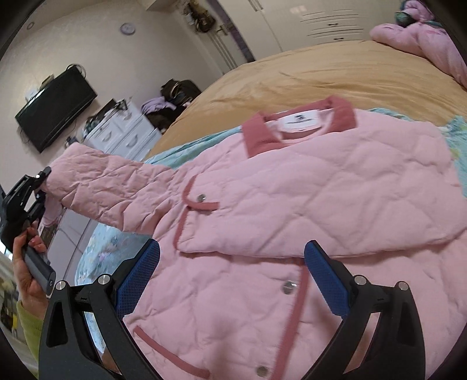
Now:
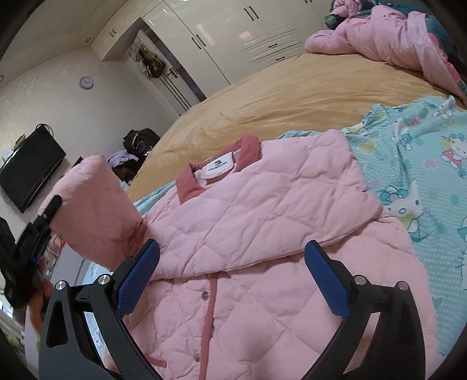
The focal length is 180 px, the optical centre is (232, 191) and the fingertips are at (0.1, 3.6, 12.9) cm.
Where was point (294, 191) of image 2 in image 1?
[412, 174]
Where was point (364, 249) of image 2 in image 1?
[462, 255]
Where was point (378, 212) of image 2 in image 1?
out of view
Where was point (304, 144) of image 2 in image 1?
[411, 127]
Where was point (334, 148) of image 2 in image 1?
[438, 142]
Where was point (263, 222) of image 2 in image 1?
[386, 201]
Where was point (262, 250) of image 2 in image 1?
[387, 236]
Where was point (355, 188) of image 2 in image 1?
[458, 191]
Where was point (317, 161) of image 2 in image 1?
[428, 149]
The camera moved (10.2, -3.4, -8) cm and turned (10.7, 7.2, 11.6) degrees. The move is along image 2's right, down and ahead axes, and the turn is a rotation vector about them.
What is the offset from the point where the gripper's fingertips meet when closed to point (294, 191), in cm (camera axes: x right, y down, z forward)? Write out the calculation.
Same point in image 1: (412, 174)
Lens distortion: too large to triangulate
Depth ≈ 23.5 cm
Right of the camera ≈ 8.5 cm
Down from the camera ≈ 0.0 cm
From the fingertips = (right, down, depth) − fingertips = (8.5, 0.0, 23.5) − (0.1, 3.6, 12.9) = (8.4, -3.6, 10.6) cm
Between the fingers? no
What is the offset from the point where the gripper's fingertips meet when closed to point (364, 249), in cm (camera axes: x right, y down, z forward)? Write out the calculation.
Same point in image 1: (462, 255)
Lens distortion: too large to triangulate
Depth ≈ 15.1 cm
Right of the camera ≈ 14.6 cm
Down from the camera ≈ 6.4 cm
From the fingertips = (right, down, depth) − fingertips = (14.6, 6.4, 15.1) − (0.1, 3.6, 12.9) = (14.5, 2.8, 2.2) cm
Between the fingers? no
